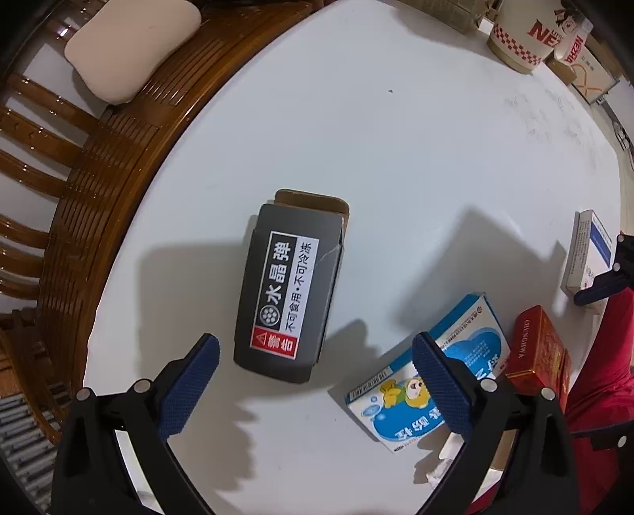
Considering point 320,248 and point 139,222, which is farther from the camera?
point 139,222

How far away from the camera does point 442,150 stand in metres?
0.145

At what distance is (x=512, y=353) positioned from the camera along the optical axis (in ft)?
0.391

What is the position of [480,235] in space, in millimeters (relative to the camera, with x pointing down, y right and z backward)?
(-22, 116, -142)

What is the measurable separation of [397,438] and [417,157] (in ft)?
0.628

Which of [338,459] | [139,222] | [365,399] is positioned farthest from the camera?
[139,222]

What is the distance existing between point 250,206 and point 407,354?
5.59 inches

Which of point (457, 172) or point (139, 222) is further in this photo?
point (139, 222)

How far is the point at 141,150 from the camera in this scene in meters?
0.418

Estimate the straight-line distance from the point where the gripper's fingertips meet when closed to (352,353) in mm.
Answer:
38

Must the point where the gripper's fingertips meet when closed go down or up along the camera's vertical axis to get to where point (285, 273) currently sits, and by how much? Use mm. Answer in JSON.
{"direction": "up", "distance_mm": 31}

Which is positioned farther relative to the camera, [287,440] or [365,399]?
[287,440]

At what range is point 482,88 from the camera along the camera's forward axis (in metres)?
0.140

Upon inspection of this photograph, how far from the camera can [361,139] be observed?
0.152 m

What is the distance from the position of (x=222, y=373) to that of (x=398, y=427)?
0.128 m

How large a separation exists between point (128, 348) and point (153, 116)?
0.568m

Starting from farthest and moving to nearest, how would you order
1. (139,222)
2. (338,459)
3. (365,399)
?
1. (139,222)
2. (338,459)
3. (365,399)

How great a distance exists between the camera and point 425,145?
0.147 metres

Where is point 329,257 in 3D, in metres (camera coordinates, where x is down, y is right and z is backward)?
(-0.005, 0.008, -0.128)

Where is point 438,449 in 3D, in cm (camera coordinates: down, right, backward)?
(15.2, 10.3, -13.9)

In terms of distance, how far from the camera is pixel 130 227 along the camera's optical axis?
17.2 cm

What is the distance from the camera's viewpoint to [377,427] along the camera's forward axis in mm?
125

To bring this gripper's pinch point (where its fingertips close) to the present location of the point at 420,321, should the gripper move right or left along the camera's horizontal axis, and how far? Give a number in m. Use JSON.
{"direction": "right", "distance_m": 0.069}

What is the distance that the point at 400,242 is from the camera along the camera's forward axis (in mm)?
148

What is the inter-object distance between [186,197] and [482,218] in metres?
0.221

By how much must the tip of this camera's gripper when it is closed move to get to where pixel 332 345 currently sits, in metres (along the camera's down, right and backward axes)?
(0.016, 0.012, -0.020)

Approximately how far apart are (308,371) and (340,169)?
127 mm
